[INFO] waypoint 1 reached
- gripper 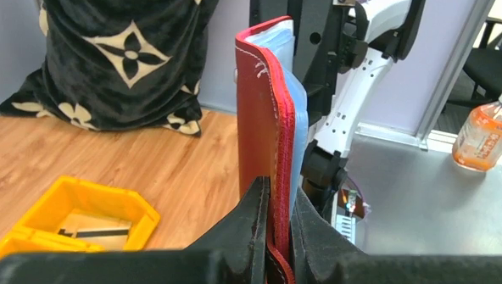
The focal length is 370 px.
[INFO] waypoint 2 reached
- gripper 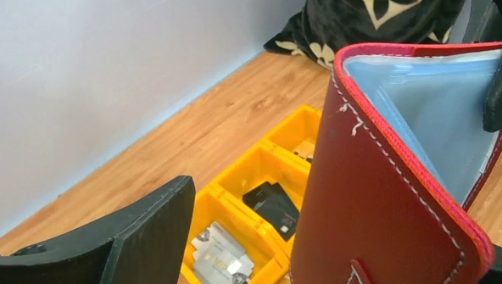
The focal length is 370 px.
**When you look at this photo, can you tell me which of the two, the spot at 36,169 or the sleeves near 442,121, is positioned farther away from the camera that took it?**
The spot at 36,169

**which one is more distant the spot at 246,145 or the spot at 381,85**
The spot at 246,145

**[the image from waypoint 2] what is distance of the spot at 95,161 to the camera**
Around 0.818 m

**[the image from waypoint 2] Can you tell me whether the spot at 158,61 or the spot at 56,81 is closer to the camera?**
The spot at 56,81

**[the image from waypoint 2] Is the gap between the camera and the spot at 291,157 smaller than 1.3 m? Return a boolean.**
True

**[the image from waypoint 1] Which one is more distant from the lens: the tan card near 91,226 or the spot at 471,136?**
The spot at 471,136

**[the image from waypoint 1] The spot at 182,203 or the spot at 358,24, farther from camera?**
The spot at 182,203

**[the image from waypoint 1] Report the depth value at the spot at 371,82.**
Around 0.609 m

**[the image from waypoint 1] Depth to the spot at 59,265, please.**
Around 0.035 m

